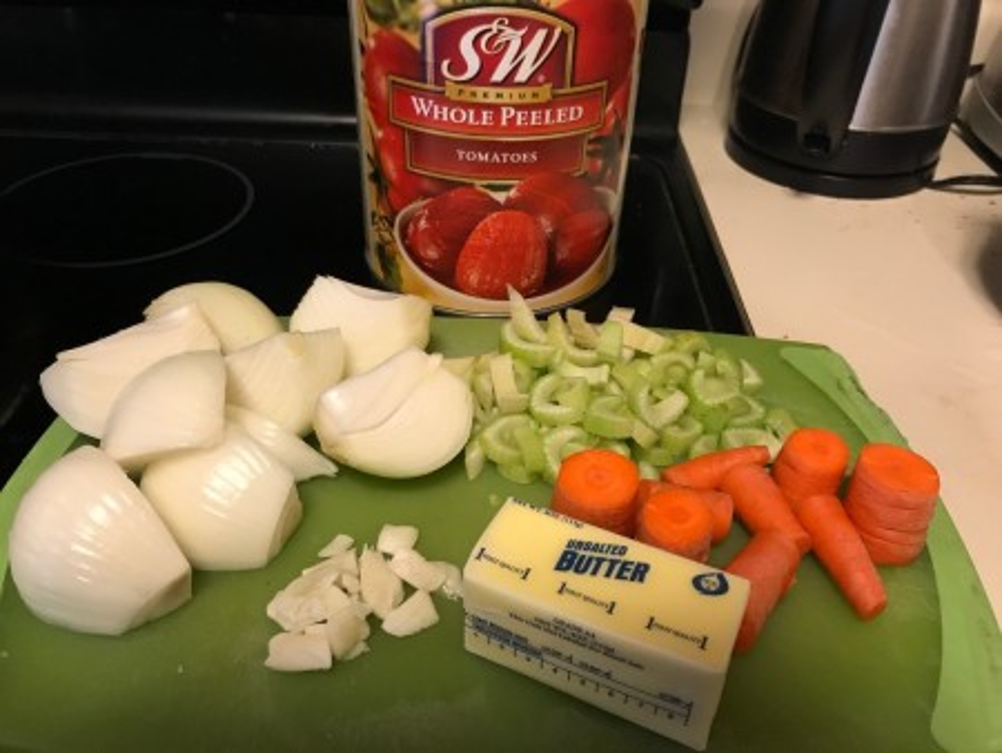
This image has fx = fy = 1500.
**wondering how long the chopped garlic clove @ column 379, row 582 is
Give it in cm. Number only.**
2.3

**Not the length, the width: how wide is the chopped white onion @ column 94, row 549 in cm? Number only.**
5.8

**What would a ruler say the sliced celery @ column 608, row 397 is, lengthwise in cm? Number only.**
12.3

**The chopped garlic clove @ column 379, row 582: how wide in cm? Number only.**
1.3

**Along the viewing direction, how far away is the chopped white onion @ column 94, row 549 in cm? Number only.**
47.8

